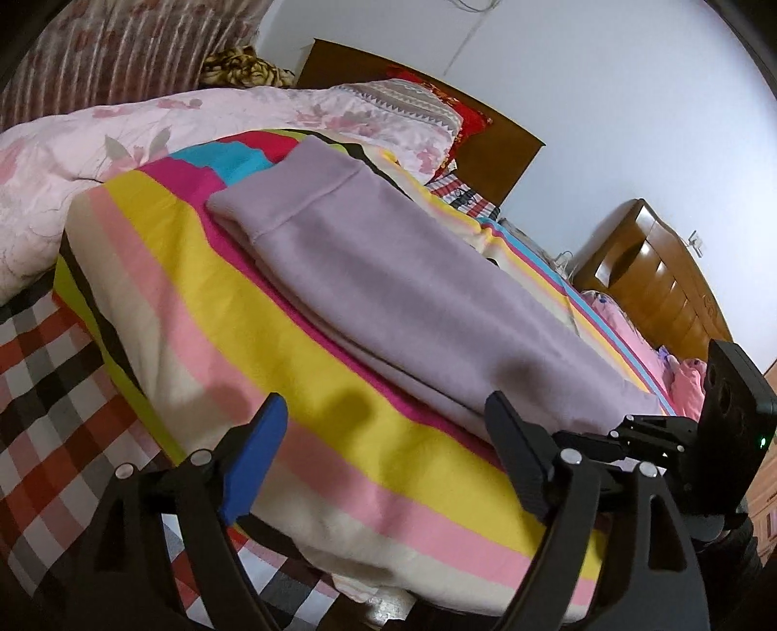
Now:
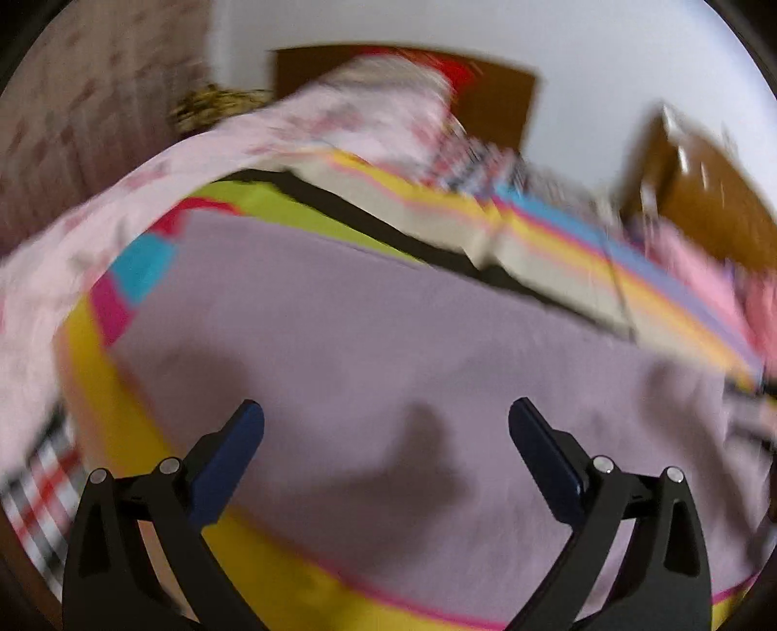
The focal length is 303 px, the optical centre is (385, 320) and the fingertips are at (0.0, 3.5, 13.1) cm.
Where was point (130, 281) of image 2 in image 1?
[220, 167]
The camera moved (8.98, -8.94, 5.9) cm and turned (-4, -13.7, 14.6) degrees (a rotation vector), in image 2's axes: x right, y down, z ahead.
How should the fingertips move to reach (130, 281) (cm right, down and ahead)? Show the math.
In image 1: (220, 167)
Lens distortion: too large to triangulate
Depth by eye: about 19.5 cm
Right of the camera: about -22.7 cm
Down from the camera: about -3.5 cm
From the fingertips = (right, down, depth) - fingertips = (-22.7, -3.5, 19.5) - (0.0, 3.5, 13.1) = (-22.7, -7.0, 6.4) cm
Between the fingers? no
